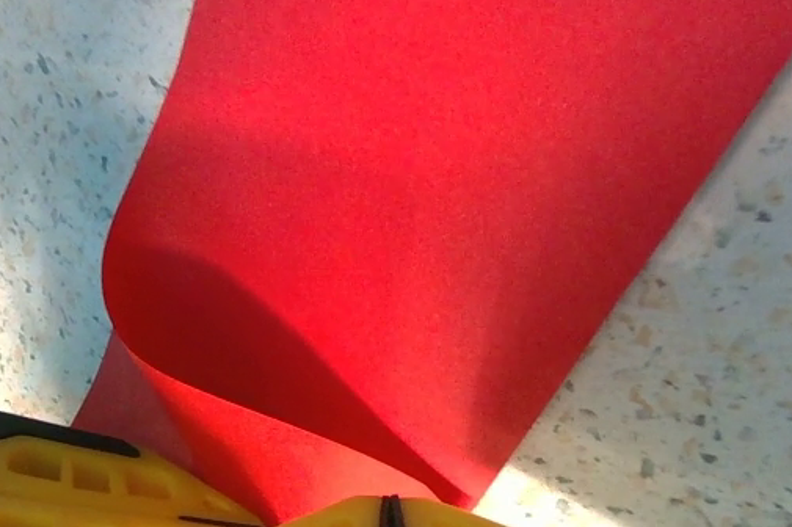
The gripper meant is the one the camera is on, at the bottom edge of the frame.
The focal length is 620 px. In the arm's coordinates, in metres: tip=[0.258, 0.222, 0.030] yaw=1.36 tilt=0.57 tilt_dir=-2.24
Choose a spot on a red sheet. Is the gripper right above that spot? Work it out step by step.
Red sheet: at (436, 127)
Spot straight below the gripper: (446, 468)
Gap right in the picture ≈ -0.002 m
Gap up in the picture ≈ 0.059 m
Picture right, in the arm's axes = (cos(yaw), sin(yaw)) = (cos(1.36), sin(1.36)) = (0.209, 0.978)
Picture up, in the arm's axes = (-sin(yaw), cos(yaw)) = (-0.978, 0.209)
Move = gap right × picture right + gap up × picture up = -0.002 × (0.209, 0.978) + 0.059 × (-0.978, 0.209) = (-0.058, 0.010) m
Goal = tip + move = (0.258, 0.222) + (-0.058, 0.010) = (0.200, 0.232) m
Length of the move = √((-0.058)² + 0.010²) = 0.059 m
Lined up (within 0.02 m)? 0.059 ≥ 0.02, so no
